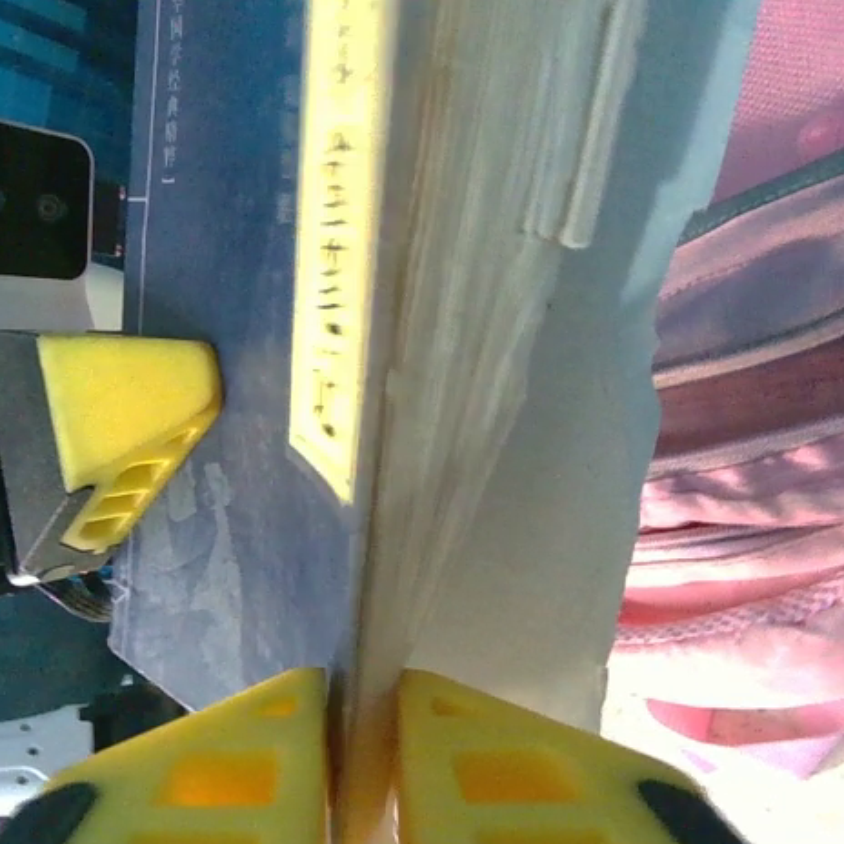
fingertip-to-yellow title label at (346, 44) distance = 3 inches
